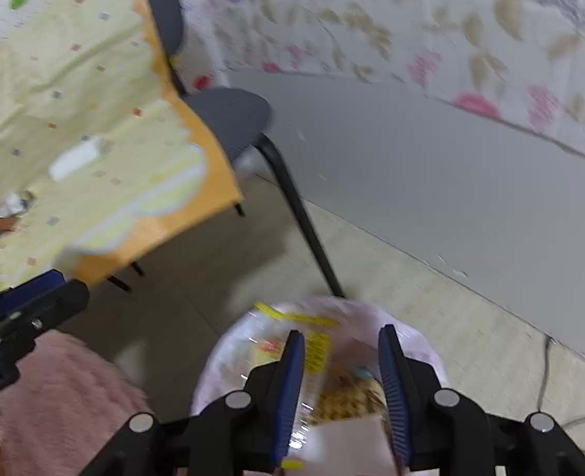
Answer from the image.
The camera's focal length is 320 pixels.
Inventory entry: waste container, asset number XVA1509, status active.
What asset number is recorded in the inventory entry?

The recorded asset number is XVA1509.

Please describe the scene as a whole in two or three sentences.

The scene is an indoor area with a pale floor and a wall that is plain grey below and floral above. A table with a yellow floral covering and a dark chair stand at the upper left, while pinkish fabric is visible at the lower left. In the foreground, two black gripper fingers extend over a round container with white, yellow and brown items inside.

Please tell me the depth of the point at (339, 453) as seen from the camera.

31.7 centimetres

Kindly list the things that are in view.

In view are a black gripper, a round container with mixed contents, a table with a yellow floral covering, a dark chair, pinkish fabric, a dark cable, the floor and a partly floral wall.

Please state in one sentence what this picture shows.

The picture shows a black gripper positioned above a round, light-coloured container holding assorted discarded-looking items, with a covered table and a dark chair nearby.

